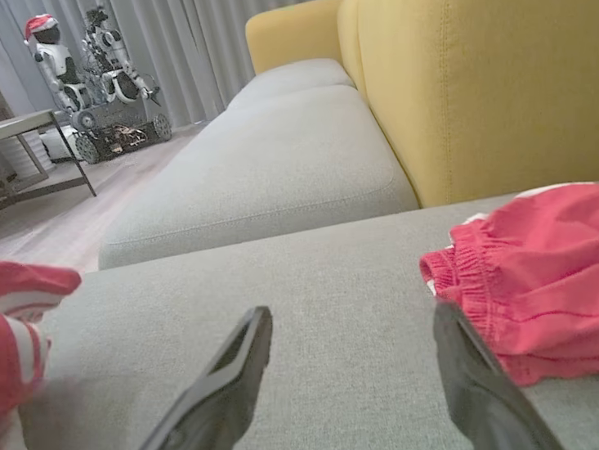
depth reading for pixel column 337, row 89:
150.5 centimeters
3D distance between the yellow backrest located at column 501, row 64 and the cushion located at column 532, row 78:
4.6 centimeters
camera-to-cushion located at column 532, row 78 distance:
51.0 centimeters
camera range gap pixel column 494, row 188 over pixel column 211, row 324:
24.0 centimeters
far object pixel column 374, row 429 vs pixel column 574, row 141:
pixel column 574, row 141
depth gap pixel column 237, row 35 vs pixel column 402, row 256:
333.0 centimeters
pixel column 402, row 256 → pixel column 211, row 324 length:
17.9 centimeters
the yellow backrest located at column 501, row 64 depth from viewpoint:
50.9 centimeters
